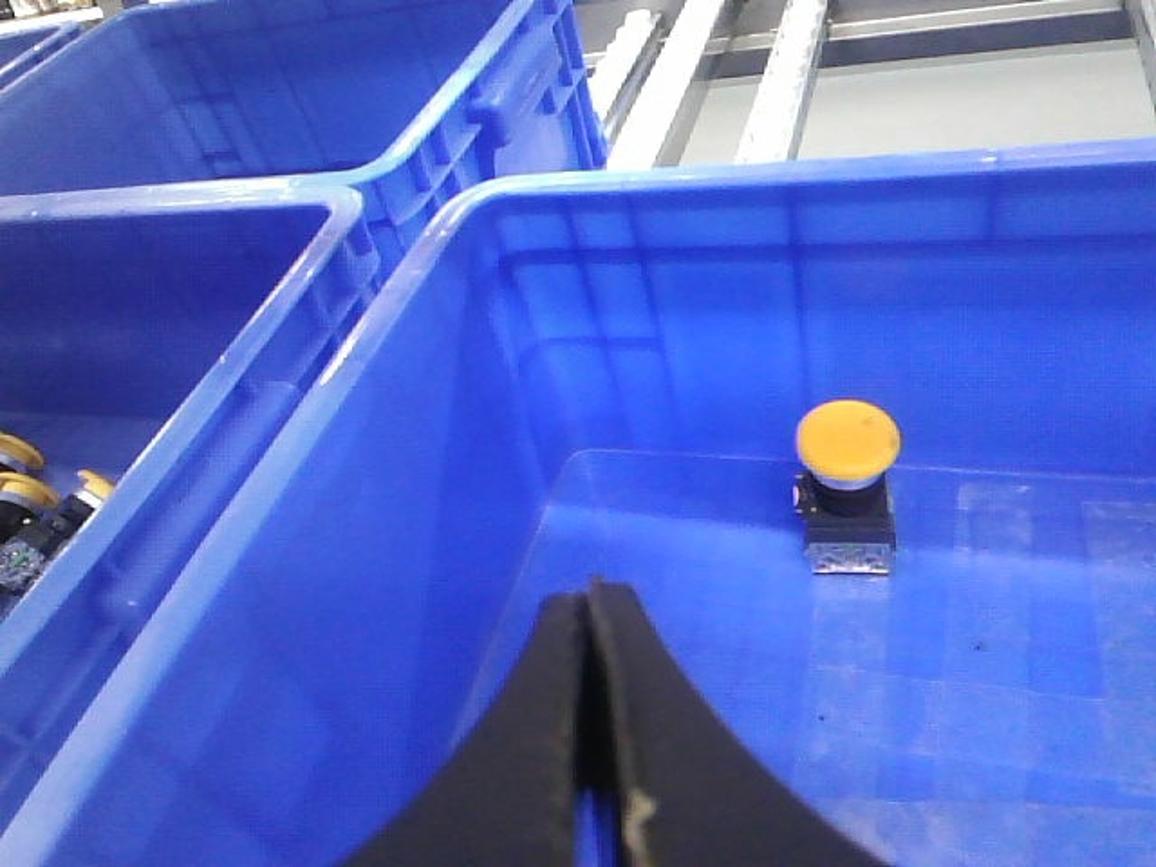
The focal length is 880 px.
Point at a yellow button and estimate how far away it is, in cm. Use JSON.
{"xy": [844, 441], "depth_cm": 33.0}
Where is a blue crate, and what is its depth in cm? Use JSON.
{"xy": [403, 100], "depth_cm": 66.8}
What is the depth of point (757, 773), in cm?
7.4
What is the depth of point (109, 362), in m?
0.524
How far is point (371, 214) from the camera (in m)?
0.405
